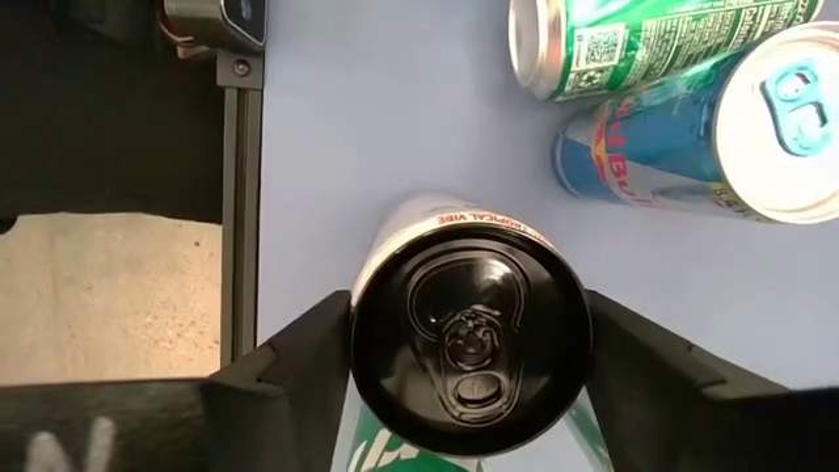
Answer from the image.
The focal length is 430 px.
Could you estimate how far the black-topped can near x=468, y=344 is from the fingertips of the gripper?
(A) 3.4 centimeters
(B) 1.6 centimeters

(B) 1.6 centimeters

